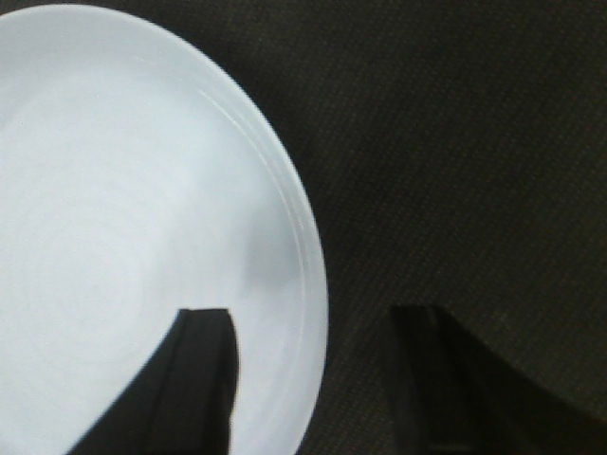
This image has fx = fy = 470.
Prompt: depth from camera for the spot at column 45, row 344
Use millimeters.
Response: 174 mm

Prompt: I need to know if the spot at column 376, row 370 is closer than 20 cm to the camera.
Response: yes

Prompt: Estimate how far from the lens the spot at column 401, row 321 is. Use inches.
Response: 3.9 in

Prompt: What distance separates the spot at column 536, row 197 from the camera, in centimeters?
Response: 13.6 cm

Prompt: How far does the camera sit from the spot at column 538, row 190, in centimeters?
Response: 13.6 cm

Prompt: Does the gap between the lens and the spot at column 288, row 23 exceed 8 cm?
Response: yes

